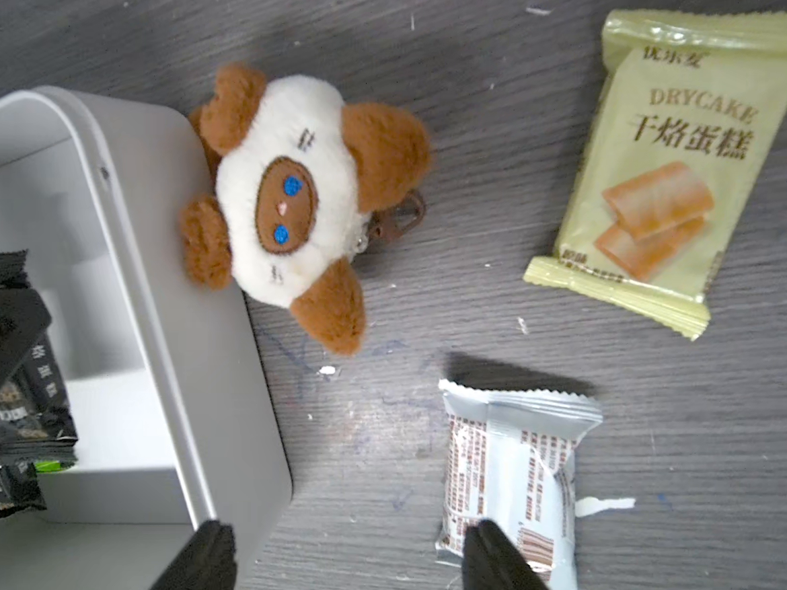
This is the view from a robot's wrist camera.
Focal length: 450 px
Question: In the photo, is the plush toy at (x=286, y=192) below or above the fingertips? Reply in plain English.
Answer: The plush toy at (x=286, y=192) appears above the fingertips in the photo.

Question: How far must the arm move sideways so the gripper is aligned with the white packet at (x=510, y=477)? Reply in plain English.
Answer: 0.052 metres to the right, more or less.

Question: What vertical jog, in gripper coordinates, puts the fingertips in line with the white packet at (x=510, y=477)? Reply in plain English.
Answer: It's 0.044 metres down.

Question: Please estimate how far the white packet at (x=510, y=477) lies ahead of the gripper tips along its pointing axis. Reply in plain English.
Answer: Looks like 0.055 metres.

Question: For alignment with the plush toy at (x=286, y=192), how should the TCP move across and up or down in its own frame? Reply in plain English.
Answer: It's 0.025 metres to the left and 0.047 metres up.

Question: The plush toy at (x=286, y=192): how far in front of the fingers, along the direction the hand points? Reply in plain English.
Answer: About 0.079 metres, forward only.

